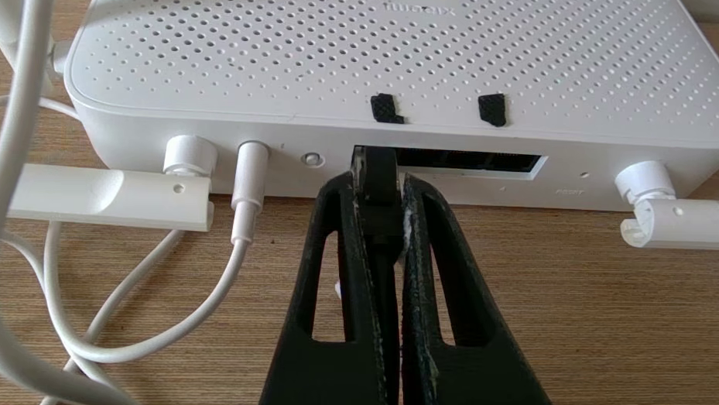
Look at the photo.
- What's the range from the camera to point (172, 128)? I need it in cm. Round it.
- approximately 13 centimeters
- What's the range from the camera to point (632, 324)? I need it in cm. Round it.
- approximately 14 centimeters
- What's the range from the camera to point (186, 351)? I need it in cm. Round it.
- approximately 12 centimeters
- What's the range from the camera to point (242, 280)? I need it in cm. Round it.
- approximately 14 centimeters
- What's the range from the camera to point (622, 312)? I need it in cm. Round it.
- approximately 15 centimeters
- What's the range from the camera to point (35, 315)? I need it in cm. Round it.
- approximately 12 centimeters
